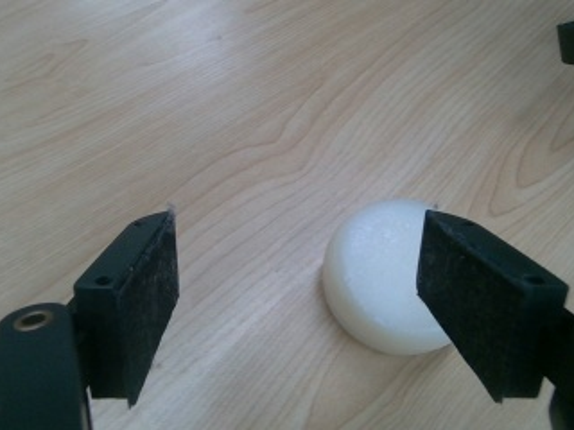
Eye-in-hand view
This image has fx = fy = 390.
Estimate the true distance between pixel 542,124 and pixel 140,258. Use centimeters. Close to 26.7 centimeters.
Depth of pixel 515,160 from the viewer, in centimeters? 23.8 centimeters from the camera.
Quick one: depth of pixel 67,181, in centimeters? 21.0 centimeters, roughly.
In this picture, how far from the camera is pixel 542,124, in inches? 10.0 inches, roughly.
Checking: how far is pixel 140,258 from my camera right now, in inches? Looks like 3.0 inches.
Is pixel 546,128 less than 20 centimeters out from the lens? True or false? false
